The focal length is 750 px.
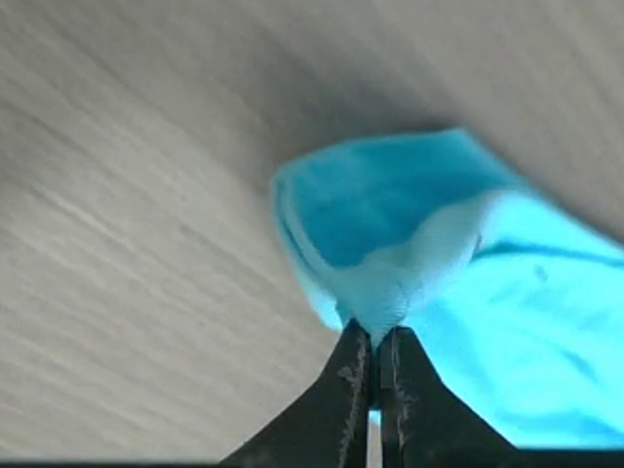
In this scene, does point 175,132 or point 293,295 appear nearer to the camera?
point 175,132

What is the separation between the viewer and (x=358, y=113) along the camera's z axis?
10.00 inches

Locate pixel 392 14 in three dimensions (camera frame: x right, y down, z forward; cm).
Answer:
(2.7, -7.2, 24.3)

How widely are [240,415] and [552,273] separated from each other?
0.137 m

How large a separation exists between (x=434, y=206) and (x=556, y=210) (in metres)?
0.055

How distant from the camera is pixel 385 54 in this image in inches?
9.76

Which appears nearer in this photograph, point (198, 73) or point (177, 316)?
point (198, 73)

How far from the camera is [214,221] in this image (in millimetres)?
255

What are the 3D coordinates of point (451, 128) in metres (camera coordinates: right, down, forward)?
(0.051, -0.038, 0.267)

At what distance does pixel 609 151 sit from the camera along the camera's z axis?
0.294 meters

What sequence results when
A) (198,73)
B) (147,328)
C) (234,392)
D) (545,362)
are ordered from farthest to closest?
1. (545,362)
2. (234,392)
3. (147,328)
4. (198,73)

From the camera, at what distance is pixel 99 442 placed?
27.9 cm

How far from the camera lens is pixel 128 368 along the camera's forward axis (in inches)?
10.60

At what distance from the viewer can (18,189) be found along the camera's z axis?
0.232 m

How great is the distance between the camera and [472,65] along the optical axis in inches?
10.21

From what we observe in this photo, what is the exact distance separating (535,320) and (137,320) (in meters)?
0.158

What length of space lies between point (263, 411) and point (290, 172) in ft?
0.330

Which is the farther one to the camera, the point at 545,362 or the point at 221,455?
the point at 545,362

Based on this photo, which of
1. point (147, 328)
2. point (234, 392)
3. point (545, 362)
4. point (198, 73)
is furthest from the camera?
point (545, 362)

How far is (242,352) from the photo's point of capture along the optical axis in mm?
281

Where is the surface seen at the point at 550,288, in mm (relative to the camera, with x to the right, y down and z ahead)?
(99, 23, 301)

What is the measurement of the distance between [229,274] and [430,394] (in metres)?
0.173
